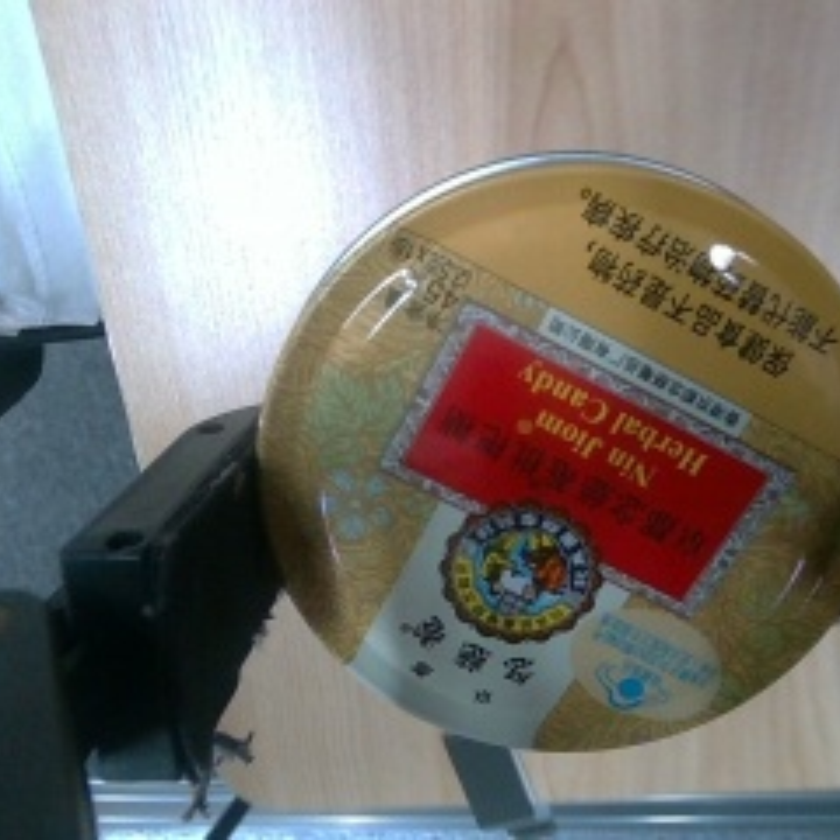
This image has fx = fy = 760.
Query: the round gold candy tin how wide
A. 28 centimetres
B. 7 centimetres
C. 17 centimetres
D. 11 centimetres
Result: B
